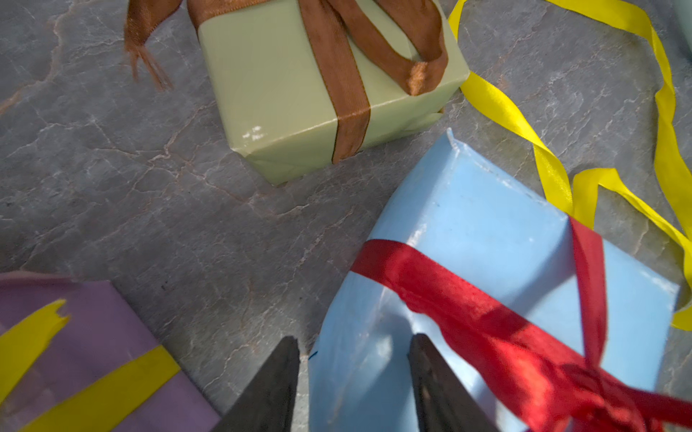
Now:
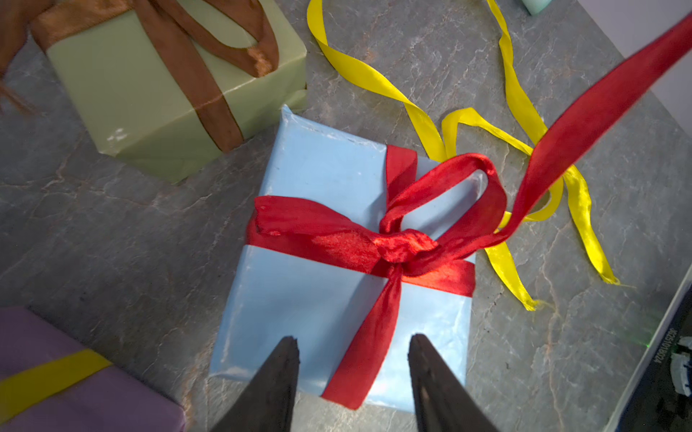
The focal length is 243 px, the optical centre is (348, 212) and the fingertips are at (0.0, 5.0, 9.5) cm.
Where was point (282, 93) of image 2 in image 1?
[421, 114]
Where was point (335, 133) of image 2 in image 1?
[512, 181]
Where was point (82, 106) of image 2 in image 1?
[224, 92]
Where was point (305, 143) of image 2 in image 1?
[473, 182]
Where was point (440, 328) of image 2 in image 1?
out of view
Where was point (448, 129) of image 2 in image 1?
[584, 190]
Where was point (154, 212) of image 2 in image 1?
[248, 211]
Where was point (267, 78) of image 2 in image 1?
[419, 97]
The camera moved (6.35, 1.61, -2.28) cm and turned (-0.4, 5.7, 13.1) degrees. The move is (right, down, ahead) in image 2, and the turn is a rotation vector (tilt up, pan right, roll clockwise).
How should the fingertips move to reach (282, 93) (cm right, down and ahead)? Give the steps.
In image 1: (421, 114)
Lens distortion: small
With the camera's turn undone = (421, 114) rotated by (0.4, -5.7, -13.1) degrees = (372, 103)
Disparity in x = 372 - 282 = 90 px
Pixels from centre = 372 - 348 = 24 px
Depth = (focal length * move right - pixels from centre * move ahead) / disparity = (243 * 6.35 - 24 * (-2.28)) / 90 = (1543.05 - (-54.72)) / 90 = 1597.77 / 90 = 17.8 cm
Right of the camera: about -4.8 cm
Down from the camera: about -8.2 cm
Offset = (right, down, depth) - fingertips = (-4.8, -8.2, 17.8) - (0.0, 5.0, 9.5) = (-4.8, -13.2, 8.3) cm
If I closed now, would that point be between the fingertips? no
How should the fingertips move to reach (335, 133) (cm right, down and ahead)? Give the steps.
In image 1: (512, 181)
Lens distortion: small
With the camera's turn undone = (512, 181) rotated by (0.4, -5.7, -13.1) degrees = (469, 149)
Disparity in x = 469 - 335 = 134 px
Pixels from centre = 469 - 348 = 121 px
Depth = (focal length * move right - pixels from centre * move ahead) / disparity = (243 * 6.35 - 121 * (-2.28)) / 134 = (1543.05 - (-275.88)) / 134 = 1818.93 / 134 = 13.6 cm
Right of the camera: about -0.7 cm
Down from the camera: about -4.2 cm
Offset = (right, down, depth) - fingertips = (-0.7, -4.2, 13.6) - (0.0, 5.0, 9.5) = (-0.7, -9.2, 4.1) cm
If I closed now, would that point be between the fingertips? no
